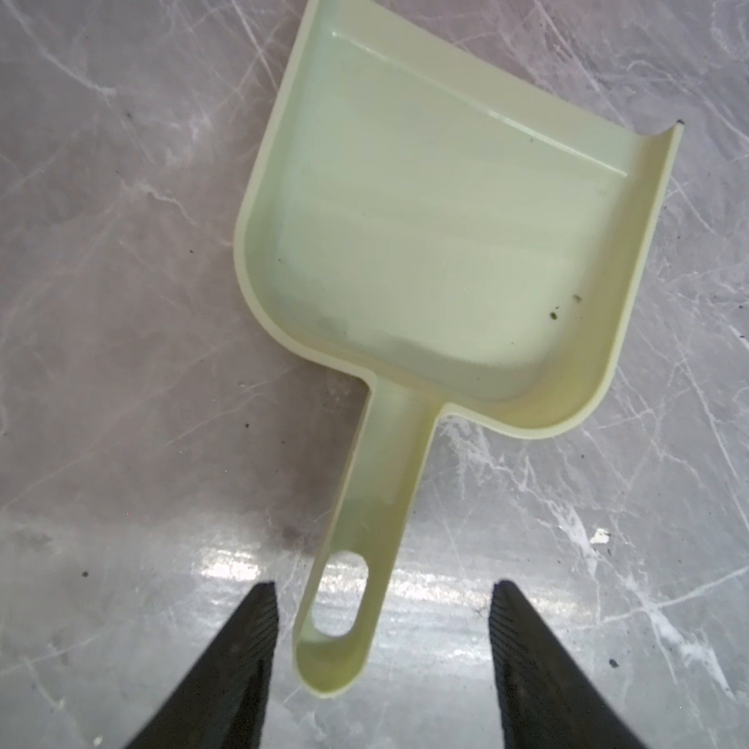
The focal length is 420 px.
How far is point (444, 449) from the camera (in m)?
0.149
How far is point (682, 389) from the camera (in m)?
0.161
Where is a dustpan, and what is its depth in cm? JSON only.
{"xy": [436, 226], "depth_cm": 14.6}
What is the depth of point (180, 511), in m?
0.137
